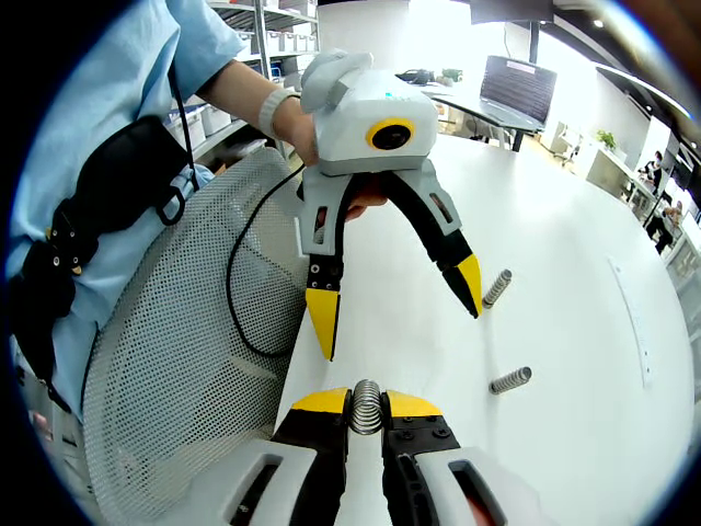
> Checking: how far is pixel <230, 254> from my camera right now?
Options: 40.5 centimeters | 75.4 centimeters | 11.7 centimeters | 21.8 centimeters
21.8 centimeters
> How much farther from the camera is pixel <412, 322> than pixel <413, 133>?
Options: 12.9 centimeters | 22.9 centimeters
12.9 centimeters
> distance from camera to pixel <171, 370>?
Options: 14.3 centimeters | 28.2 centimeters
14.3 centimeters
> Based on this photo, what's the distance between pixel <413, 133> and pixel <336, 248>?
Options: 36.6 centimeters | 14.1 centimeters | 22.7 centimeters | 8.7 centimeters
8.7 centimeters
